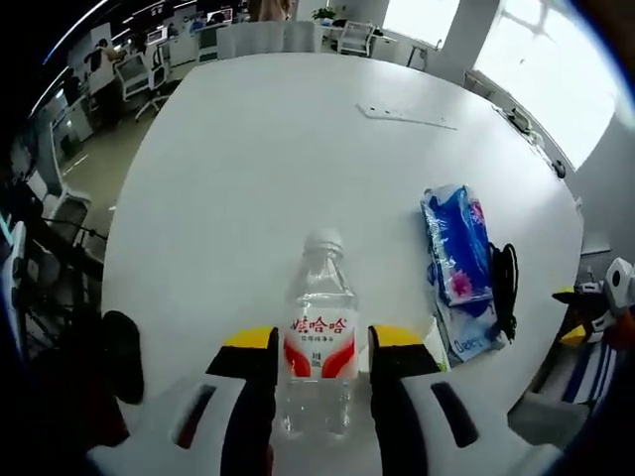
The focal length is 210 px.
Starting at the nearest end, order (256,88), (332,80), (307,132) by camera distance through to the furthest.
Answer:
(307,132) < (256,88) < (332,80)

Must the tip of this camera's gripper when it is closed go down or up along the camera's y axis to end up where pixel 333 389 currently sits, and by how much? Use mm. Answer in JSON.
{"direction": "down", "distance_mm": 45}

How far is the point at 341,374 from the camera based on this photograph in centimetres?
10.7

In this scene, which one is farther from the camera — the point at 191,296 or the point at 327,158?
the point at 327,158

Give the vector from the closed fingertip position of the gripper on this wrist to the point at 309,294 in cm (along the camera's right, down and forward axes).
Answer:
(-0.7, -1.3, 1.0)

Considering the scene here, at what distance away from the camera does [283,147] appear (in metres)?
0.273

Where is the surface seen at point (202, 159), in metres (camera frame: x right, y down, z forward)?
(-0.170, -0.109, 0.246)

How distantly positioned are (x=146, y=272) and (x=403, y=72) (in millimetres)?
1006

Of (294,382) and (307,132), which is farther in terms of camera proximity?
(307,132)

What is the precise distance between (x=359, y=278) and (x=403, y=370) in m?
0.134

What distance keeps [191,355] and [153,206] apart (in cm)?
18.6

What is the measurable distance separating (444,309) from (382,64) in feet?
3.076

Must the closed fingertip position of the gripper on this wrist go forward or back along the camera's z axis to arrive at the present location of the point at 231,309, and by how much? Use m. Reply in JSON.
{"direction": "forward", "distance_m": 0.042}

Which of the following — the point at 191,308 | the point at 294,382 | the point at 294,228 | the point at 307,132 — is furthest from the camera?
the point at 307,132

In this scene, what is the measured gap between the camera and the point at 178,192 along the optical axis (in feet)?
0.705

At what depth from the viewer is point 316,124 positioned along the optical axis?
311mm

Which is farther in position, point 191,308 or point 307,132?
point 307,132

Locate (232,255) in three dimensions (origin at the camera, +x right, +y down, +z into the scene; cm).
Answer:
(-8.9, 1.8, 19.0)

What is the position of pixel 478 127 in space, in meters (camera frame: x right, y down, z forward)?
(0.524, -0.370, 0.492)

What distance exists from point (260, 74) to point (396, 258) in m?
0.562

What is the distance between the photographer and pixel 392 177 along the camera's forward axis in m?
0.273

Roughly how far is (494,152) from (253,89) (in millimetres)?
665

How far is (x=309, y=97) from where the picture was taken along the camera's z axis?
14.26 inches

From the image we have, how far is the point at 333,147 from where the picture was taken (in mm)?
286

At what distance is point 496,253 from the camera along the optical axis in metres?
0.171

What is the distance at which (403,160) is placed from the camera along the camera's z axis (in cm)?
29.7

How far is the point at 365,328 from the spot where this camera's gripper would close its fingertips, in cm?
7.2
